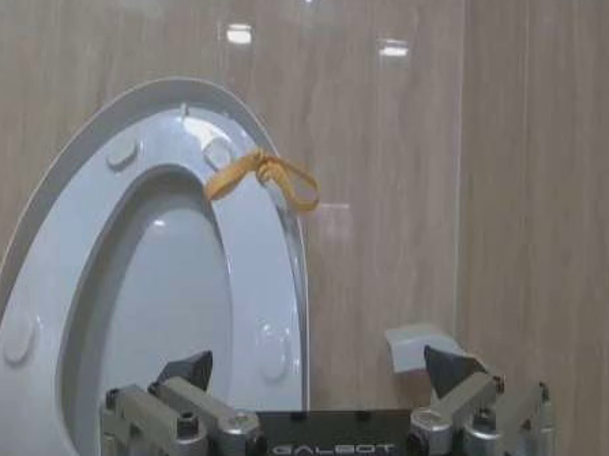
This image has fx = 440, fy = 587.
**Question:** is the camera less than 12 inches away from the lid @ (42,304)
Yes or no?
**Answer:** No.

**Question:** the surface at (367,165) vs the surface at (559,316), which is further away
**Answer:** The surface at (367,165).

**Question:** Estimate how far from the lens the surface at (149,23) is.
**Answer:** 34.3 inches.

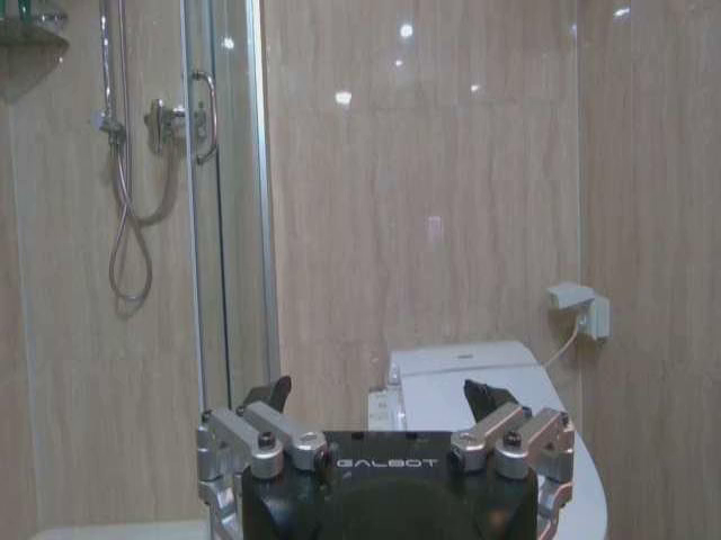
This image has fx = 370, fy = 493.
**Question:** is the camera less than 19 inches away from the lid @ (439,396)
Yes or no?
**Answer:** No.

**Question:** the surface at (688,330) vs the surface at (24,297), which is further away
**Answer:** The surface at (24,297).

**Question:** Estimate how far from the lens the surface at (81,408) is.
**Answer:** 46.3 inches.

